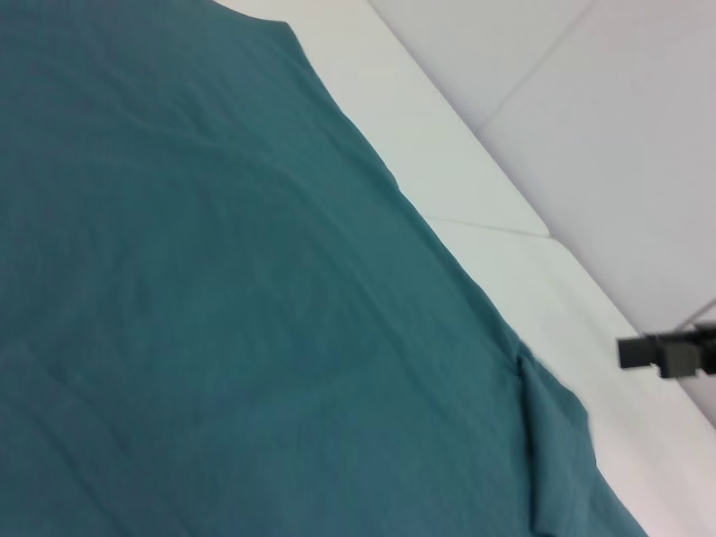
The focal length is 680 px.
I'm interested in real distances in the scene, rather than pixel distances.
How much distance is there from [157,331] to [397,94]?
60.4 centimetres

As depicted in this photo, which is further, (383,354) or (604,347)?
(604,347)

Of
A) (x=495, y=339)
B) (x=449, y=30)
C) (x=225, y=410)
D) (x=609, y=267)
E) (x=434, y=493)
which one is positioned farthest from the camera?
(x=449, y=30)

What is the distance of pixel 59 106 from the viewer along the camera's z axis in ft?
1.344

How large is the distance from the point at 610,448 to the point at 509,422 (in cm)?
13.8

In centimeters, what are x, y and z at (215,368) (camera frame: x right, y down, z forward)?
(-6.8, 4.8, 34.4)

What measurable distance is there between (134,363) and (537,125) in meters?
0.725

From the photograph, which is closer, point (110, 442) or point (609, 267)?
point (110, 442)

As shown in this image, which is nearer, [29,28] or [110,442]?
[110,442]

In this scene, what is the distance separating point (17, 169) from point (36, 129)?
0.134 feet

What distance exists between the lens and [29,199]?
1.126 ft

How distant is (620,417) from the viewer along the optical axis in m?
0.628

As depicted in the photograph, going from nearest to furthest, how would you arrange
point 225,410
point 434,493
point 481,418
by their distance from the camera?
point 225,410, point 434,493, point 481,418

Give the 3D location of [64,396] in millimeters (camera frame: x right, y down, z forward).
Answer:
(-116, 50, 279)

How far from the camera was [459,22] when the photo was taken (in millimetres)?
983

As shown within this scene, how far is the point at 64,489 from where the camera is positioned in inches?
9.97

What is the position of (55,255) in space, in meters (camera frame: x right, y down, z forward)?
(-0.141, -0.008, 0.329)

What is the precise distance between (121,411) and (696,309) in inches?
27.27

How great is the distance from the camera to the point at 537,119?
0.907 meters

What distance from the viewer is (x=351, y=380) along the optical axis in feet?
1.333

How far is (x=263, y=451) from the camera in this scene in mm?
327

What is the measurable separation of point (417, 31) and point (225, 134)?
2.002 feet

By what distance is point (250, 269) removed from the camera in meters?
0.418
